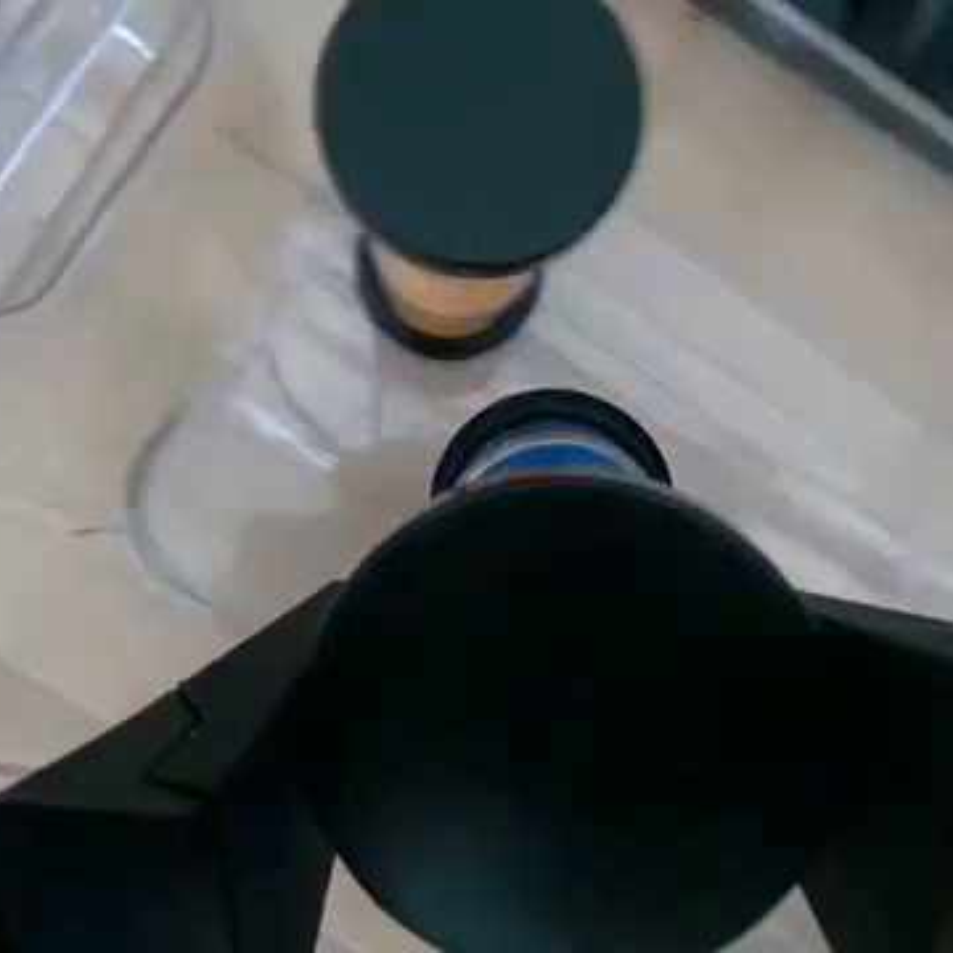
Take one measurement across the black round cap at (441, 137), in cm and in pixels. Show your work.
True size ≈ 4.2 cm
Endpoints: (321, 137), (636, 137)
Size in the image = 636 − 321 = 315 px
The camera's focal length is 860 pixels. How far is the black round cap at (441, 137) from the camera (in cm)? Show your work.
Distance from the camera = focal length × true size ÷ size in the image = 860 × 4.2 ÷ 315 = 11.5 cm
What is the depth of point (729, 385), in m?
0.22
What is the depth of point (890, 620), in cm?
8.6
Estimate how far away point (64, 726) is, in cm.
21.4
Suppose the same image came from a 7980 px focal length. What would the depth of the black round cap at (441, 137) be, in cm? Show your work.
Distance from the camera = focal length × true size ÷ size in the image = 7980 × 4.2 ÷ 315 = 106.4 cm
